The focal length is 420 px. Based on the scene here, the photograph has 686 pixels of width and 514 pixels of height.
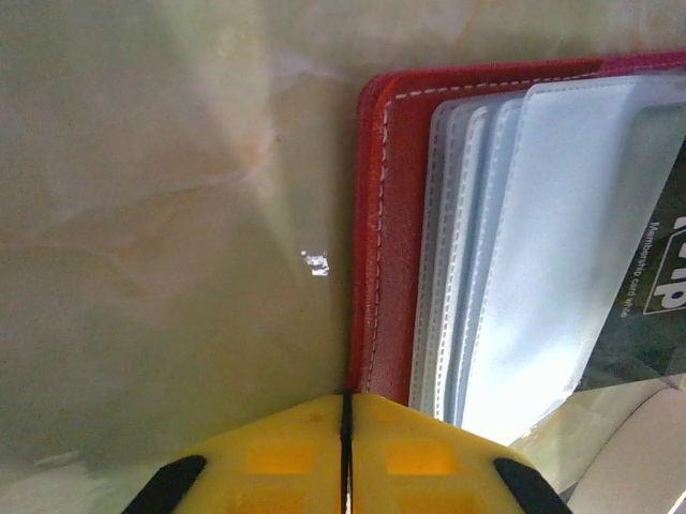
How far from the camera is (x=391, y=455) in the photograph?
68 millimetres

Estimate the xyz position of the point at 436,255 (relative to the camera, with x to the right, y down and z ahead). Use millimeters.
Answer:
(16, 0, 74)

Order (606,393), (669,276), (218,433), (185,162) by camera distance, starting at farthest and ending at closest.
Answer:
1. (606,393)
2. (669,276)
3. (218,433)
4. (185,162)

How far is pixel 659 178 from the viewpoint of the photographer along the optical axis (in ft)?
0.307

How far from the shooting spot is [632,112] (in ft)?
0.262

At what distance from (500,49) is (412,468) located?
7.6 centimetres

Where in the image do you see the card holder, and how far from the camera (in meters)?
[378,236], 0.071 meters

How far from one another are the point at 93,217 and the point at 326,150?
0.034 m

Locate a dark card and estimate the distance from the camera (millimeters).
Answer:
(654,300), 114 millimeters

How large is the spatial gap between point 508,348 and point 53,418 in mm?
85

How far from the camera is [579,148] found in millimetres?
76

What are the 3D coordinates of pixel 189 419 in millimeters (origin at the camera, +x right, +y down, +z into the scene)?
(-27, 28, 72)

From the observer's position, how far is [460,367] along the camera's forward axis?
0.284 ft

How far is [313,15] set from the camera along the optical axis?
0.056 m

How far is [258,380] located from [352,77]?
2.14 inches

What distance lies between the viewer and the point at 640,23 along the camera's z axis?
9.5cm

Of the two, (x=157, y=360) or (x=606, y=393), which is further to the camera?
(x=606, y=393)

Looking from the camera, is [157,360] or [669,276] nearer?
[157,360]

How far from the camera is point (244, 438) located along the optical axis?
70 mm
